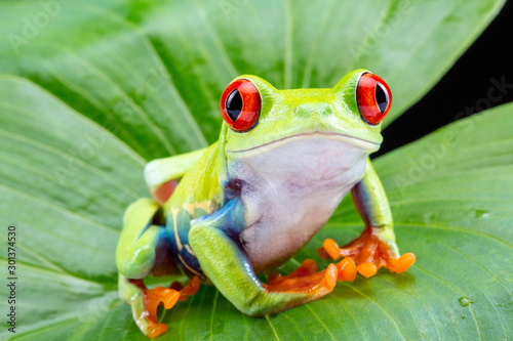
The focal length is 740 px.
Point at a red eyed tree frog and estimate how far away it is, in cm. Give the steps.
Position in the image: (264, 201)
Endpoints: (120, 295), (391, 102)
Apparent size = √((391 − 120)² + (295 − 102)²) = 333 px
Real size ≈ 4.5 cm
Depth = focal length × real size ÷ apparent size = 740 × 4.5 ÷ 333 = 10.0 cm
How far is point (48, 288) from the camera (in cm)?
11.8
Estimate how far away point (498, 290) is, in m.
0.095
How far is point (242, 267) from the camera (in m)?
0.100
